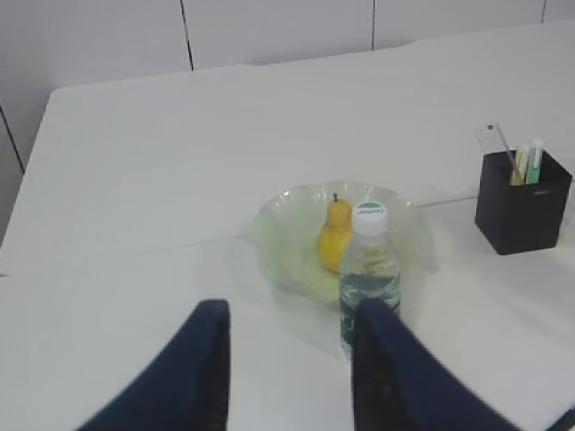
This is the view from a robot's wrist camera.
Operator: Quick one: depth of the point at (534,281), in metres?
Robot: 0.702m
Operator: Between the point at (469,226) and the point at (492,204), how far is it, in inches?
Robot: 2.5in
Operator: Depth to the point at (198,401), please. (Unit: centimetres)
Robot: 8.6cm
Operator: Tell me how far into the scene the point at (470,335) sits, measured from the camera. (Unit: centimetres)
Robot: 64.4cm
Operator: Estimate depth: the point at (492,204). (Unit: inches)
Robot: 28.8in
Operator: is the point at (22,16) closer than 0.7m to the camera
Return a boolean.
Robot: False
